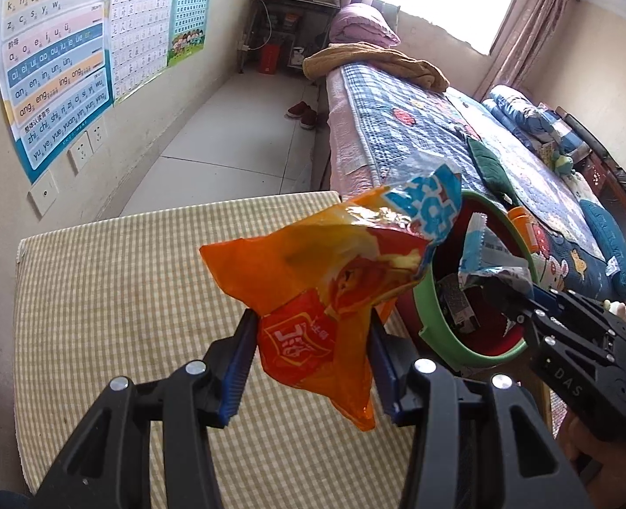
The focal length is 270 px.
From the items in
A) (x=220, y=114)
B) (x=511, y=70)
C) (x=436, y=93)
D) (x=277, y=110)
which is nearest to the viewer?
(x=436, y=93)

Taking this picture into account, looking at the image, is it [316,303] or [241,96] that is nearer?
[316,303]

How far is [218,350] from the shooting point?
87mm

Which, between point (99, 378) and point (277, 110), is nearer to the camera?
point (99, 378)

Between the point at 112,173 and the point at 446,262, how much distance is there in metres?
1.016

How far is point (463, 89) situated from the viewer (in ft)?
6.867

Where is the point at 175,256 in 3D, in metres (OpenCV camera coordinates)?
(-0.176, 0.003, 0.314)

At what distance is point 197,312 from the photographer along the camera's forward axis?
0.929 ft

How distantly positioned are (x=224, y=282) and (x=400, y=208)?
3.16 inches

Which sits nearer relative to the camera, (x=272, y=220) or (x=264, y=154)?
(x=272, y=220)

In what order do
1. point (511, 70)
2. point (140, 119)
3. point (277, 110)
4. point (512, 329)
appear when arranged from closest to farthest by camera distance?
point (512, 329)
point (140, 119)
point (277, 110)
point (511, 70)

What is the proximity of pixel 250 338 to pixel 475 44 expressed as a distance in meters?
3.022

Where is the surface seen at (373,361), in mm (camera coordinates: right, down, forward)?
(23, 40, 94)

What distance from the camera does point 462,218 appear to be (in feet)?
1.248

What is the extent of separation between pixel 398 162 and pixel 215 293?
401 mm

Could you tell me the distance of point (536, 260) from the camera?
53.8 centimetres

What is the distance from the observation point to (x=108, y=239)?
0.295m

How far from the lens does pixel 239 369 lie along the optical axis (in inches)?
3.34

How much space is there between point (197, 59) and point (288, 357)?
1.535 metres

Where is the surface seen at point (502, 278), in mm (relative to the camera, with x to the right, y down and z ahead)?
(114, 15, 133)

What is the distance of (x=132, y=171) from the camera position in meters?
0.838

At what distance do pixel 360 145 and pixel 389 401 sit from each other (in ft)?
1.767

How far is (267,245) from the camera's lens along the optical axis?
104 millimetres
